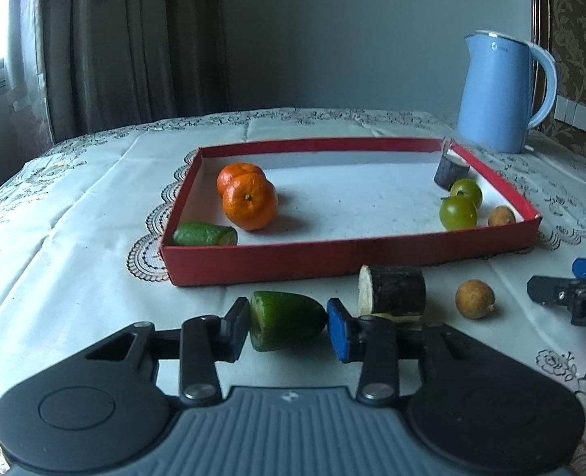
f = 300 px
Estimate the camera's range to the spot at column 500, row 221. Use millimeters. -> about 221 millimeters
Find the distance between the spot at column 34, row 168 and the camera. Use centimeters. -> about 40.9 centimeters
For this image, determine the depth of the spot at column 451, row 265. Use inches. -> about 8.2 inches
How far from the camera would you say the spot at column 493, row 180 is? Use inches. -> about 10.7 inches
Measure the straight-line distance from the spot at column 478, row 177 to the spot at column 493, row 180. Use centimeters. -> about 2.4 centimeters
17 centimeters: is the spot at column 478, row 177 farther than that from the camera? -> yes
